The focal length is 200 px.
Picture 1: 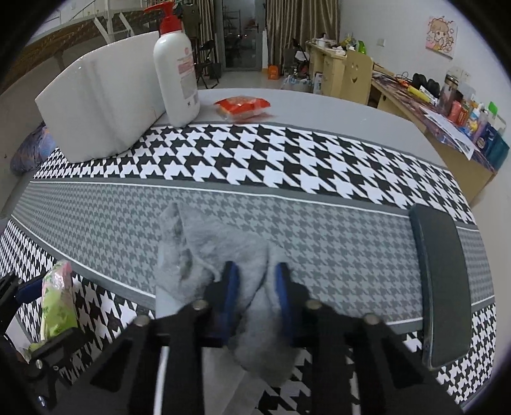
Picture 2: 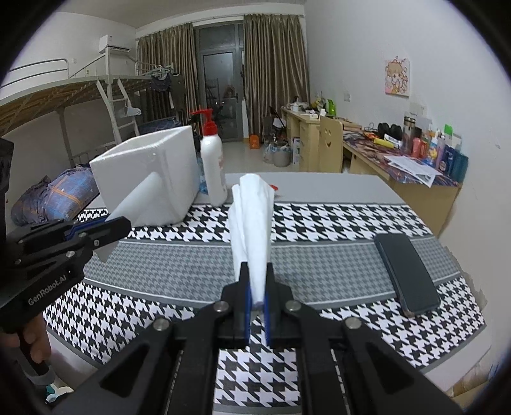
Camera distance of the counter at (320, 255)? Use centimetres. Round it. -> 28
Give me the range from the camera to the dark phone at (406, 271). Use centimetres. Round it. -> 22
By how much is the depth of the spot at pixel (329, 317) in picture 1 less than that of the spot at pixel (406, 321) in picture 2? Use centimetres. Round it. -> 10
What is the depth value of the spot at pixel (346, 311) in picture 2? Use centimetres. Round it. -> 20
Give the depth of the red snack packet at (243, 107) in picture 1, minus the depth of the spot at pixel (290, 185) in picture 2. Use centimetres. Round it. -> -24
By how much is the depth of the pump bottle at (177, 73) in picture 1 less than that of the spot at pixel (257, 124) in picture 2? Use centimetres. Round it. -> 326
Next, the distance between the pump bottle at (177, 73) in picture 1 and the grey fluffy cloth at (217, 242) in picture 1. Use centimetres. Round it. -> 22
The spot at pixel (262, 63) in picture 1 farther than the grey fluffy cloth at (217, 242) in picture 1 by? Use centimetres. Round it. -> 262
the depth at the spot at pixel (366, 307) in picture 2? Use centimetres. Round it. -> 20
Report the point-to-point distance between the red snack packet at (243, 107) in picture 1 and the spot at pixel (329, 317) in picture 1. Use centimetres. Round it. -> 26
